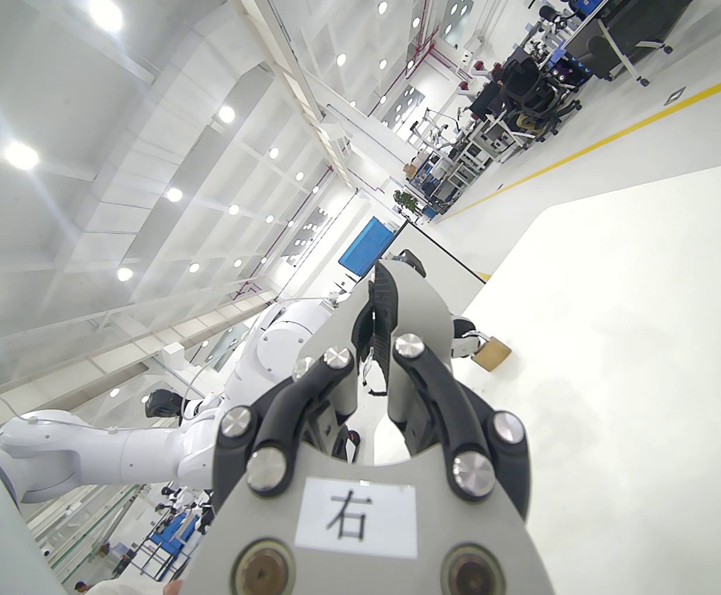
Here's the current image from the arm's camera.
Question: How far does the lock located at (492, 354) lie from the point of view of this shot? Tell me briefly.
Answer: It's roughly 1.2 feet from the lens.

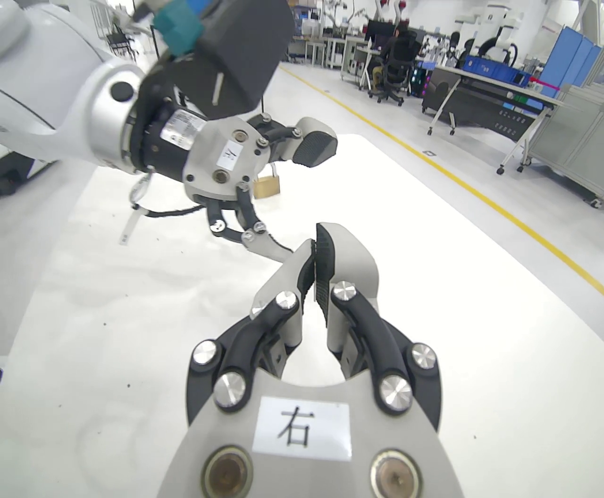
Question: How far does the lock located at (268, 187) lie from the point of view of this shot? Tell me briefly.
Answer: It's roughly 1.2 feet from the lens.

